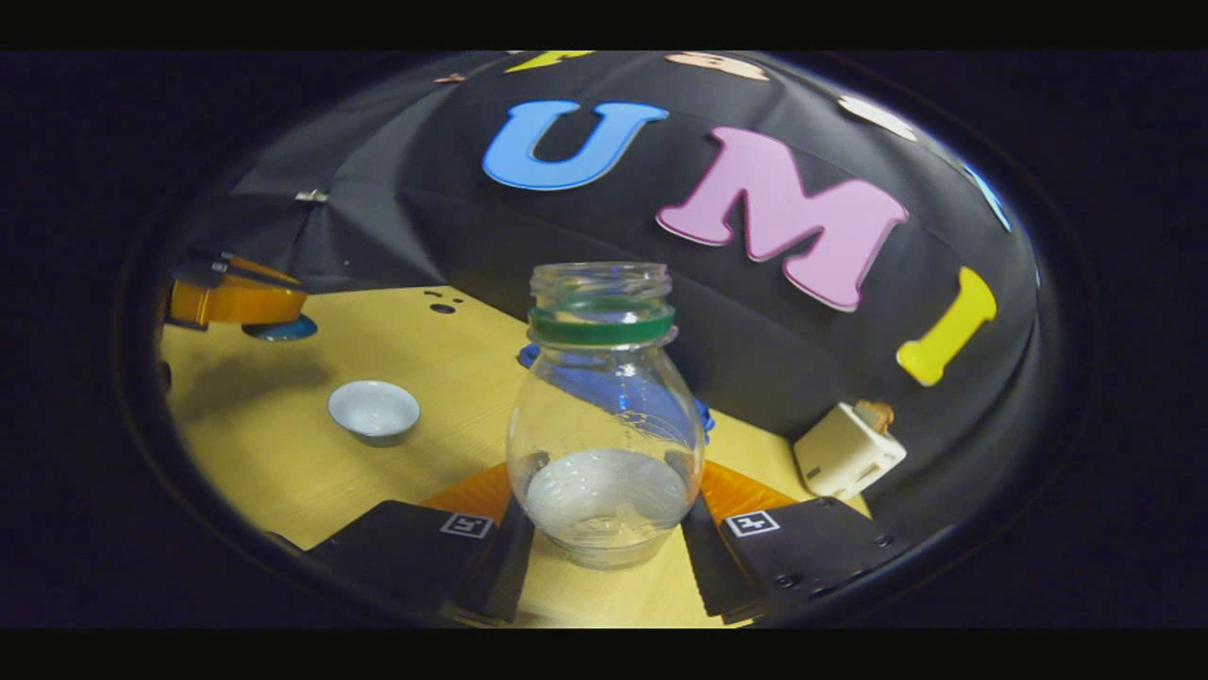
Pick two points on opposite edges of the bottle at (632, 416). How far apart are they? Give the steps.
Physical size ≈ 5.9 cm
Opposite edges: (511, 416), (698, 416)
Size in the image = 698 - 511 = 187 px
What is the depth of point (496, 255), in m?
0.543
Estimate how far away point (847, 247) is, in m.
0.340
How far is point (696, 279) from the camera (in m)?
0.452
